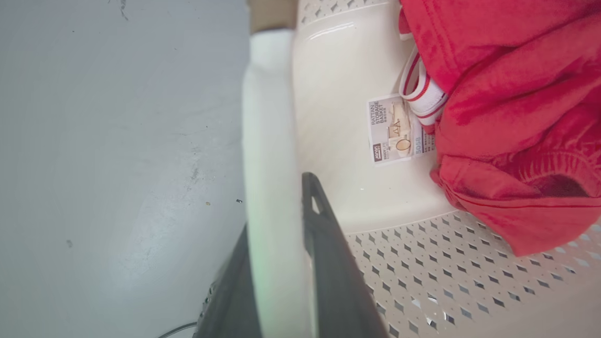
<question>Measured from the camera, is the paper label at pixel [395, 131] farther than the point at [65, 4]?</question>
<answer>no</answer>
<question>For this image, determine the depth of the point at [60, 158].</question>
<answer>around 41.8 cm</answer>
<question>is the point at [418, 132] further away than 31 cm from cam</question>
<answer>no</answer>
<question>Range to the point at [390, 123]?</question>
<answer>around 23.5 cm</answer>
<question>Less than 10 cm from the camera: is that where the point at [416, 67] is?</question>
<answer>no</answer>
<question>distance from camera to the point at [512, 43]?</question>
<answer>around 16.0 cm</answer>
